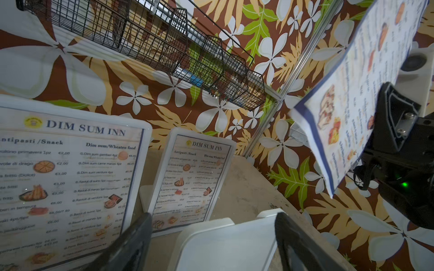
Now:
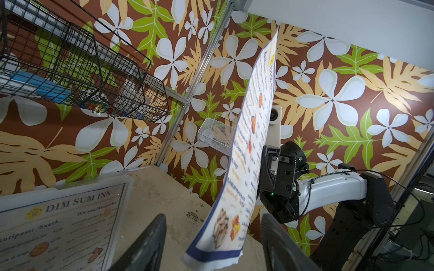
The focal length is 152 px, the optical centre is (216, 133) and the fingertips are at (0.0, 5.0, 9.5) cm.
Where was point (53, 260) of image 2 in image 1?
[190, 180]
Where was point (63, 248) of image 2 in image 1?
[195, 175]
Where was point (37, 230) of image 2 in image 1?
[187, 154]
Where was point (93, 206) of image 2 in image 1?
[212, 153]
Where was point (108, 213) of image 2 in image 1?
[218, 164]
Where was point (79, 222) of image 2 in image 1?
[204, 161]
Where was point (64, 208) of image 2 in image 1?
[199, 147]
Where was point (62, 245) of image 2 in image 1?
[195, 172]
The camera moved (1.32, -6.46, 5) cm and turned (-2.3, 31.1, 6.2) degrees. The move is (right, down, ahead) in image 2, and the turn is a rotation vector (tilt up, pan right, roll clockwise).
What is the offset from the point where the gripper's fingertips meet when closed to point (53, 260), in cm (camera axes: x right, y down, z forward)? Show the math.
Same point in image 1: (190, 180)
Lens distortion: small
With the camera's turn undone = (190, 180) rotated by (2.3, -31.1, -6.2) degrees = (94, 194)
Disparity in y = 194 − 260 = -66 px
Pixels from centre = 194 − 133 = 61 px
Depth = (focal length × move down − pixels from centre × move ahead) ÷ disparity = (152 × (-6.46) − 61 × 5) ÷ (-66) = (-981.92 − 305) ÷ (-66) = -1286.92 ÷ (-66) = 19.5 cm
Right of the camera ≈ -20.9 cm
Down from the camera ≈ 15.3 cm
Offset = (right, down, depth) − fingertips = (-20.9, 15.3, 19.5) − (0.0, 5.0, 9.5) = (-20.9, 10.3, 10.0) cm
Is that point where the fingertips would close? no
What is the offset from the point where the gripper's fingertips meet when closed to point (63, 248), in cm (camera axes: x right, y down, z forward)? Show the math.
Same point in image 1: (195, 175)
Lens distortion: small
With the camera's turn undone = (195, 175) rotated by (2.3, -31.1, -6.2) degrees = (101, 186)
Disparity in y = 186 − 248 = -62 px
Pixels from centre = 186 − 133 = 53 px
Depth = (focal length × move down − pixels from centre × move ahead) ÷ disparity = (152 × (-6.46) − 53 × 5) ÷ (-62) = (-981.92 − 265) ÷ (-62) = -1246.92 ÷ (-62) = 20.1 cm
Right of the camera ≈ -20.3 cm
Down from the camera ≈ 14.3 cm
Offset = (right, down, depth) − fingertips = (-20.3, 14.3, 20.1) − (0.0, 5.0, 9.5) = (-20.3, 9.3, 10.6) cm
Is that point where the fingertips would close? no
